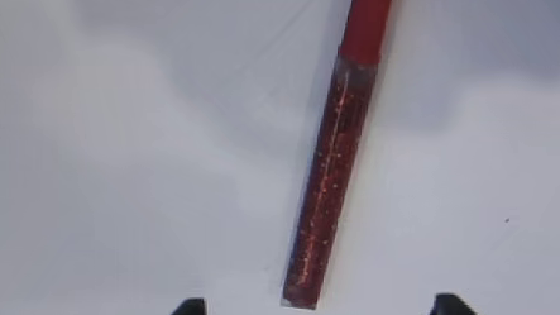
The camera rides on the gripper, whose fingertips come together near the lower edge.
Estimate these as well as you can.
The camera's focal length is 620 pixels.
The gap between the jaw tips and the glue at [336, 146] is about 10 cm.
